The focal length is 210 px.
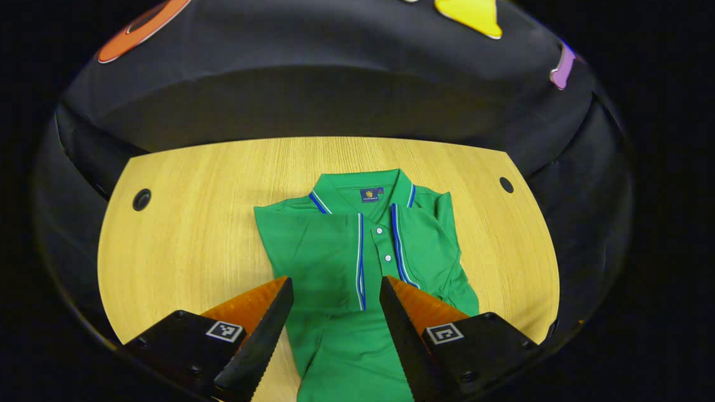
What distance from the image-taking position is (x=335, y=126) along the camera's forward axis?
0.385m

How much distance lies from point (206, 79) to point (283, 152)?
0.229 metres

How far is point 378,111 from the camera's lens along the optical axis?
0.355 meters

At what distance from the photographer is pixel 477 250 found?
30.7 cm

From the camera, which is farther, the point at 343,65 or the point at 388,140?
the point at 388,140

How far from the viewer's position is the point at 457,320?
81 millimetres

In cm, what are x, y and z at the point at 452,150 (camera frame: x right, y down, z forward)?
(24.5, -14.6, 45.9)

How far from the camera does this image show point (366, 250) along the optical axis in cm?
27.2

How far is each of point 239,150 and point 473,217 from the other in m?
0.492

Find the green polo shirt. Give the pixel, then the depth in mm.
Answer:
(363, 255), 267 mm

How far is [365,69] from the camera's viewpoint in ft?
0.856

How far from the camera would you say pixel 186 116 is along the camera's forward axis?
9.86 inches

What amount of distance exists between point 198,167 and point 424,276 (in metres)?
0.461

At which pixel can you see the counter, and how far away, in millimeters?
[193,236], 234 millimeters

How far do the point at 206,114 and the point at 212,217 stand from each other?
0.227m

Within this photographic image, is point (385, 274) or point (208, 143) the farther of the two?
point (208, 143)

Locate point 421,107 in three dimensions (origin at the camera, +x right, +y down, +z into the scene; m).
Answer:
(0.130, -0.208, 0.344)

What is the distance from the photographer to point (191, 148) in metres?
0.326

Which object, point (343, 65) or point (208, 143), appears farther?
point (208, 143)
